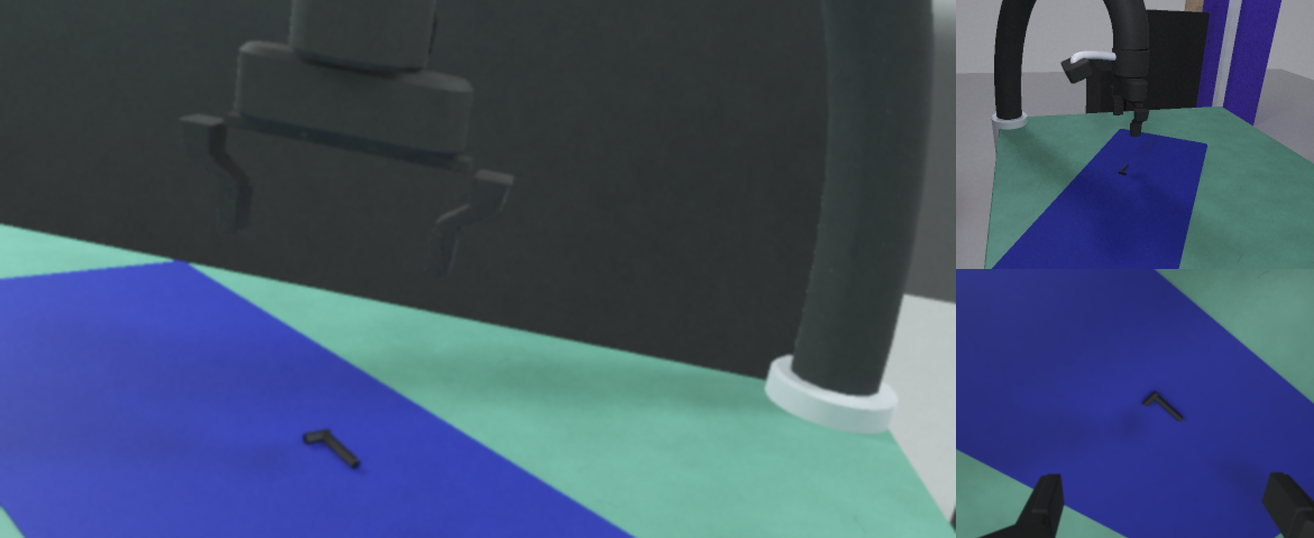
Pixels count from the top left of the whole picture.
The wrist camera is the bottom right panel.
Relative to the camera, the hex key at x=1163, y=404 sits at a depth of 228 millimetres.
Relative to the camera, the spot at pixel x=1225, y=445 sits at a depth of 254 millimetres.
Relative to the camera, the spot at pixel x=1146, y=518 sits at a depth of 291 millimetres.
